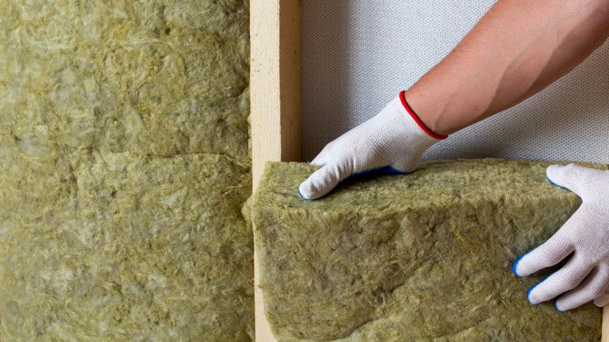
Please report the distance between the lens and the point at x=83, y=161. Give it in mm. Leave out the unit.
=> 1219
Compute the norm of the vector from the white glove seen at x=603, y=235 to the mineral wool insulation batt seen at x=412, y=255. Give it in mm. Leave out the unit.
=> 206
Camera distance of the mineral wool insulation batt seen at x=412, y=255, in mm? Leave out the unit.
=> 1108
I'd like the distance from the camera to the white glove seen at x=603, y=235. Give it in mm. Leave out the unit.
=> 1093
